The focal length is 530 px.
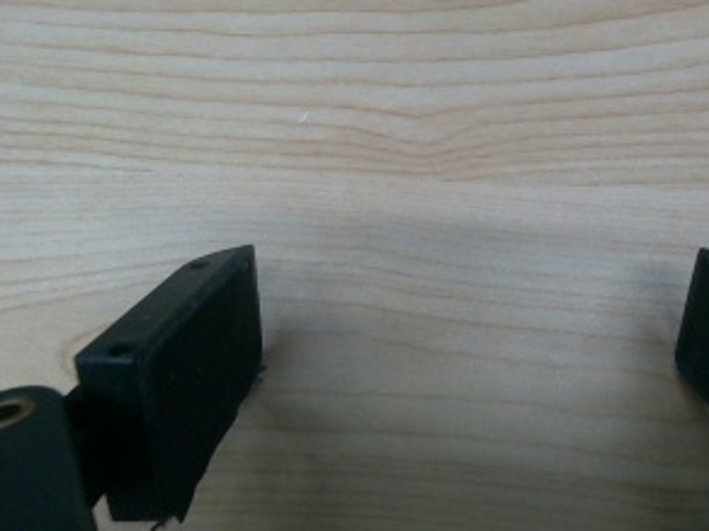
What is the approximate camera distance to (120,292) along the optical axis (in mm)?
118

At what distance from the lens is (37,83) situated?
5.78 inches

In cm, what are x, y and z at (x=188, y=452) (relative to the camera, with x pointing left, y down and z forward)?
(2.1, 2.4, 7.2)

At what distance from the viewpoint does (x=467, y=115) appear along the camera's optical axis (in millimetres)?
129

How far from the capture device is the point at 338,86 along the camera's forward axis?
0.137 meters

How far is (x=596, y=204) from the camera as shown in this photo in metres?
0.115

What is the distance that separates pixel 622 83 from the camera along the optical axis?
129mm

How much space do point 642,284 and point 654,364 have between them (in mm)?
17

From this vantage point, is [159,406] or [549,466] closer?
[159,406]

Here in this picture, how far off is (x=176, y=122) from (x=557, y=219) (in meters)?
0.096

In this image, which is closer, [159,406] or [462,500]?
[159,406]

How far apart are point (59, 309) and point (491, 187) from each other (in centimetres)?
9.7

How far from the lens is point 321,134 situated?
0.130 metres

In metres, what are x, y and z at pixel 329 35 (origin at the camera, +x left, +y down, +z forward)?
(0.007, -0.063, 0.145)

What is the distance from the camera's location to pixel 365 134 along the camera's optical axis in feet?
0.424

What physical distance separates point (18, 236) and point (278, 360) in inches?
2.65

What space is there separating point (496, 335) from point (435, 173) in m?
0.041

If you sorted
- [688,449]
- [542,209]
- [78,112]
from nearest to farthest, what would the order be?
[688,449] → [542,209] → [78,112]

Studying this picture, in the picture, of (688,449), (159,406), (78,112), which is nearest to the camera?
(159,406)

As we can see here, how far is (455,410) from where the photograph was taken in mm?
100

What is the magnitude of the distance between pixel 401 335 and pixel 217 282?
0.042 m

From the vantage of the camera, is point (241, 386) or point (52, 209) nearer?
point (241, 386)

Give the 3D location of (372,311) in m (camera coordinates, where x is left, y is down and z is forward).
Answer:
(-0.004, 0.009, 0.110)
